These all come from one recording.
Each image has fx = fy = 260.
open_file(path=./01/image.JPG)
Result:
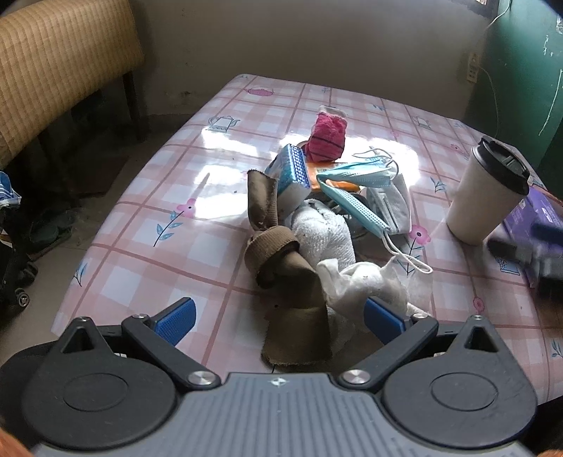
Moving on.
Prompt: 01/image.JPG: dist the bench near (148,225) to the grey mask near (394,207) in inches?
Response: ~10.5 inches

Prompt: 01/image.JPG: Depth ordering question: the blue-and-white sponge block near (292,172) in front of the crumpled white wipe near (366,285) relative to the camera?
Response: no

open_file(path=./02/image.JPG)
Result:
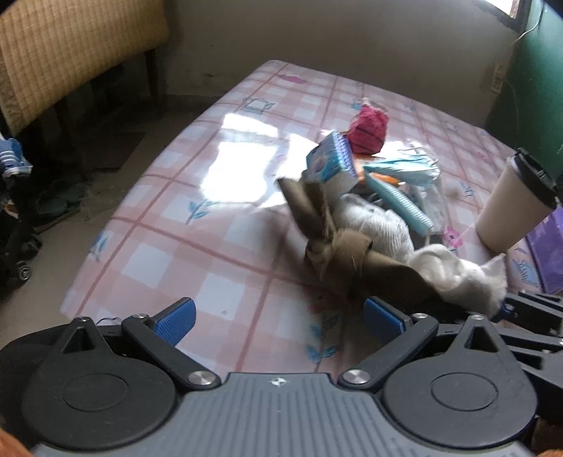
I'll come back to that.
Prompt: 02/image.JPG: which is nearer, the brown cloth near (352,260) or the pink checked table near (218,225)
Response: the brown cloth

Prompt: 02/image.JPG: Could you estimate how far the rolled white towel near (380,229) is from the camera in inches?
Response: ~7.2 inches

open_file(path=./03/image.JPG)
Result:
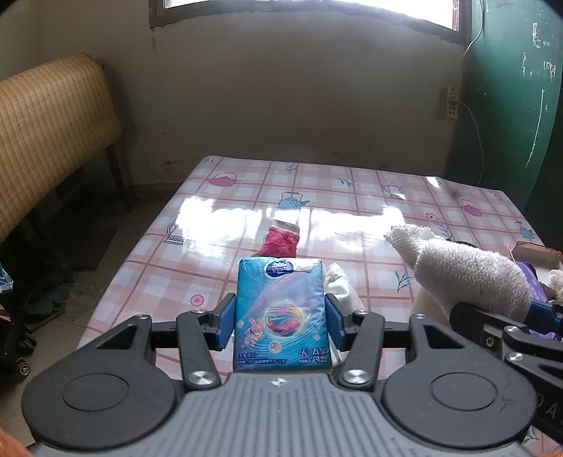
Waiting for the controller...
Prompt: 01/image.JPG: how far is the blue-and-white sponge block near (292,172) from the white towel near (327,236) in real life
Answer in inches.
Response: ~3.3 inches

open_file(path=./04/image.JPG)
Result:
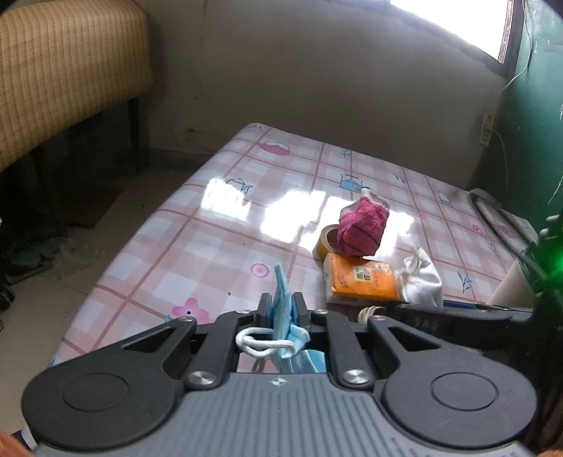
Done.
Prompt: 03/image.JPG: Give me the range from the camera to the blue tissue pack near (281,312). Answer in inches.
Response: ~5.1 inches

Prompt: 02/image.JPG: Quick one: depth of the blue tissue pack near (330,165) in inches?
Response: ~9.6 inches

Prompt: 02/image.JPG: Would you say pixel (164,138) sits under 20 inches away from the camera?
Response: no

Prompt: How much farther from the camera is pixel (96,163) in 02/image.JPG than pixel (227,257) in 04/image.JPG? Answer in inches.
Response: 23.7 inches

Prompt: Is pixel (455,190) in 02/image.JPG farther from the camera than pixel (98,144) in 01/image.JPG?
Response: no

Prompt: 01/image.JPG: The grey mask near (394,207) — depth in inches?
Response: ~10.6 inches

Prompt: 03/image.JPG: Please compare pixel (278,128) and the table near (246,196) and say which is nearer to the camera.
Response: the table near (246,196)

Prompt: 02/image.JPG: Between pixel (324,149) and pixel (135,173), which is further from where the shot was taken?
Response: pixel (135,173)

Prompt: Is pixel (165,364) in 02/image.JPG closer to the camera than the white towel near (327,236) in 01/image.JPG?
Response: yes

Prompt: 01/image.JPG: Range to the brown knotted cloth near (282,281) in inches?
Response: ~8.1 inches

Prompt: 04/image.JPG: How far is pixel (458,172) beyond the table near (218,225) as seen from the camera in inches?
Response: ~30.7 inches

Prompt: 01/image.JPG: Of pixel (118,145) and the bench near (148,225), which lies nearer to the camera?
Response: the bench near (148,225)

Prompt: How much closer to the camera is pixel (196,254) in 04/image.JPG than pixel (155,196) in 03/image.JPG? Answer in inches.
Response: 39.6 inches

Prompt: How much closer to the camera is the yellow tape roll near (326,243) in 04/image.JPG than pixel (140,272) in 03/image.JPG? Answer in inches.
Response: 2.4 inches

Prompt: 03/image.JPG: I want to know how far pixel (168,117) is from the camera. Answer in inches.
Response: ~40.2 inches

